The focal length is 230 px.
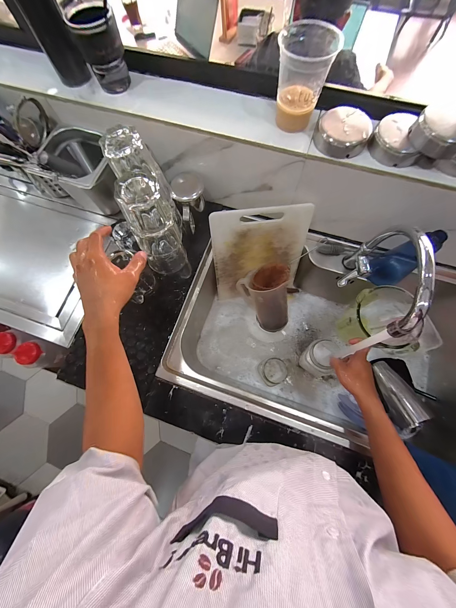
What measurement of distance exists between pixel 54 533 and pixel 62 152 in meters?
0.765

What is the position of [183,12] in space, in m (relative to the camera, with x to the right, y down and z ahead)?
(-0.236, -1.549, 1.201)

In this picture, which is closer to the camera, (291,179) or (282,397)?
(291,179)

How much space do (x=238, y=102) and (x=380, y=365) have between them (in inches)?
31.19

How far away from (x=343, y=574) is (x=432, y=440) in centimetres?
66.0

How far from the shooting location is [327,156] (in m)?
0.431

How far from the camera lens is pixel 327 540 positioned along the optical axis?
9.13 inches

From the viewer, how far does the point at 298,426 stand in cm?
49.9

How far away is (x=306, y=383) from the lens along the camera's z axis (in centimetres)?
70.6

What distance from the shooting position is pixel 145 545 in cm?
20.5

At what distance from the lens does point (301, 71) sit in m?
0.373

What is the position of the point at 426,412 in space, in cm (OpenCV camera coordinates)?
(51.5, 28.3, 58.8)

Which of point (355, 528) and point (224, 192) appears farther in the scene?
point (224, 192)

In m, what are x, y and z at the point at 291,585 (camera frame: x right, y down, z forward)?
(0.050, 0.221, 0.178)

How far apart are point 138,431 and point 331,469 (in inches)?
12.11

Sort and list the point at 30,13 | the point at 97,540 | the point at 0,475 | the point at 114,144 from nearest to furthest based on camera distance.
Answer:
1. the point at 97,540
2. the point at 114,144
3. the point at 30,13
4. the point at 0,475

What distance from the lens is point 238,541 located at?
20.9 centimetres

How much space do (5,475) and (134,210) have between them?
1.974 metres

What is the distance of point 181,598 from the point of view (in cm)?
16.3

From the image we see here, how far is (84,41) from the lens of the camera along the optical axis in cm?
44.2

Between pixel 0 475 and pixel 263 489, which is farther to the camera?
pixel 0 475

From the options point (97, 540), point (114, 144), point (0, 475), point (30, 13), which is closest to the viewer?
point (97, 540)

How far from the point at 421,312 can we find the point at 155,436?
58.01 inches
